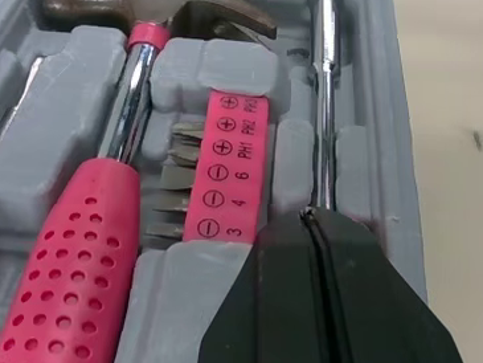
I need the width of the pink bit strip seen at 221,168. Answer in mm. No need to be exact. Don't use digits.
Fifteen millimetres.

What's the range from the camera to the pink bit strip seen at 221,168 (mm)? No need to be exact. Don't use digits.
One hundred fifteen millimetres.

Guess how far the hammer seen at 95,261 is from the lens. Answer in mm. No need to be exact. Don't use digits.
One hundred one millimetres.

